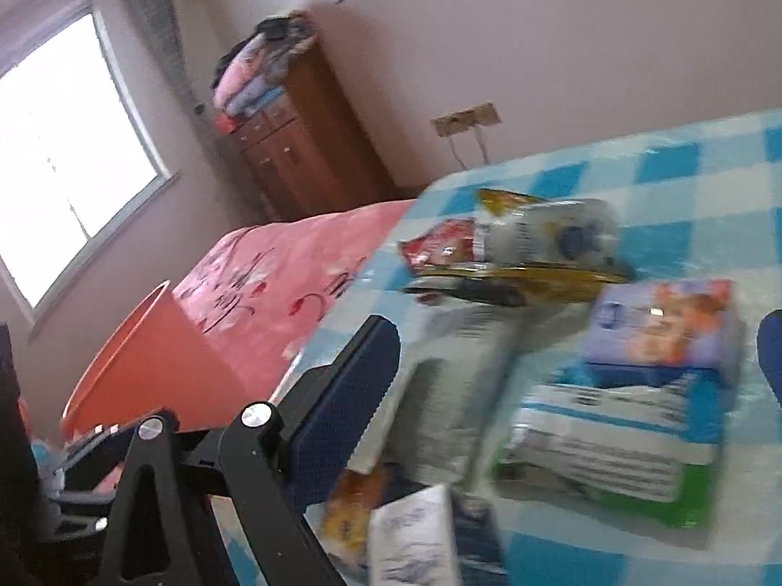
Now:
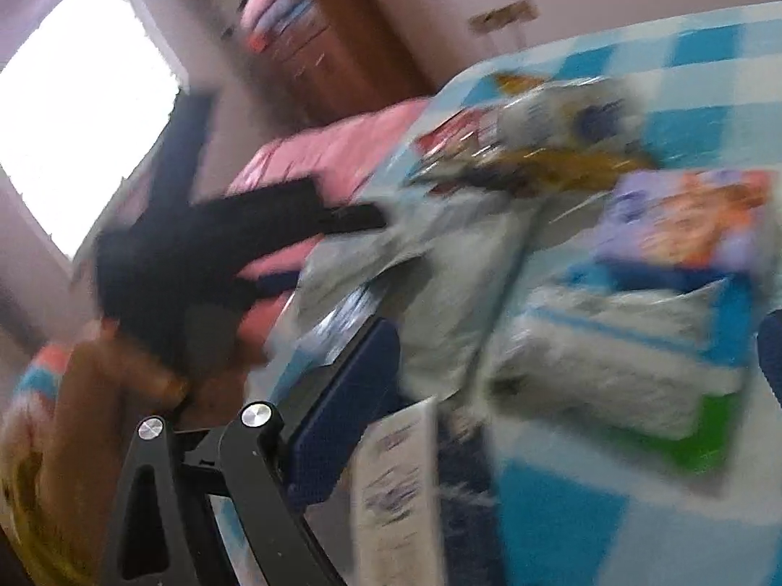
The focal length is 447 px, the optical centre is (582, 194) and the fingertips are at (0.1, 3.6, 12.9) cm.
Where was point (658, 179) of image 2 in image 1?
[634, 290]
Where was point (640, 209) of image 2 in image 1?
[619, 317]
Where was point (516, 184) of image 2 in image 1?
[504, 296]
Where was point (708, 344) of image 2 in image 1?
[685, 426]
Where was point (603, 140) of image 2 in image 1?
[582, 256]
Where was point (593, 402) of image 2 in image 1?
[589, 480]
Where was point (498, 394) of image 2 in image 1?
[500, 480]
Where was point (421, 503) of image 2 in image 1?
[441, 572]
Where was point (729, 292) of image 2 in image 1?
[700, 384]
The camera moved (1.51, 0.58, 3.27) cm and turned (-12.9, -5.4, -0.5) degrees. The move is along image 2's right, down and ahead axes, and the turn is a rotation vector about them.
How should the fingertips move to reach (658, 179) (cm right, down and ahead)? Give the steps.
Match in image 1: (634, 290)
Lens distortion: small
With the camera's turn undone = (634, 290) rotated by (12.9, 5.4, 0.5) degrees = (675, 189)
Disparity in x = 675 - 658 = 17 px
Pixels from centre = 675 - 582 = 93 px
Depth = (focal length * move right - pixels from centre * move ahead) / disparity = (447 * 1.51 - 93 * 3.27) / 17 = (674.97 - 304.11) / 17 = 370.86 / 17 = 21.8 cm
Right of the camera = (x - centre x) * depth / focal length = (658 - 582) * 21.8 / 447 = 3.7 cm
Down from the camera = (y - centre y) * depth / focal length = (179 - 194) * 21.8 / 447 = -0.7 cm
Offset = (right, down, depth) - fingertips = (3.7, -0.7, 21.8) - (0.1, 3.6, 12.9) = (3.6, -4.3, 8.9) cm
Between the fingers? no
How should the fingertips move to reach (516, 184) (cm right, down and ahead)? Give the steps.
Match in image 1: (504, 296)
Lens distortion: small
With the camera's turn undone = (504, 296) rotated by (12.9, 5.4, 0.5) degrees = (548, 193)
Disparity in x = 548 - 516 = 32 px
Pixels from centre = 548 - 582 = -34 px
Depth = (focal length * move right - pixels from centre * move ahead) / disparity = (447 * 1.51 - (-34) * 3.27) / 32 = (674.97 - (-111.18)) / 32 = 786.15 / 32 = 24.6 cm
Right of the camera = (x - centre x) * depth / focal length = (516 - 582) * 24.6 / 447 = -3.6 cm
Down from the camera = (y - centre y) * depth / focal length = (184 - 194) * 24.6 / 447 = -0.6 cm
Offset = (right, down, depth) - fingertips = (-3.6, -0.6, 24.6) - (0.1, 3.6, 12.9) = (-3.7, -4.2, 11.7) cm
Between the fingers? no
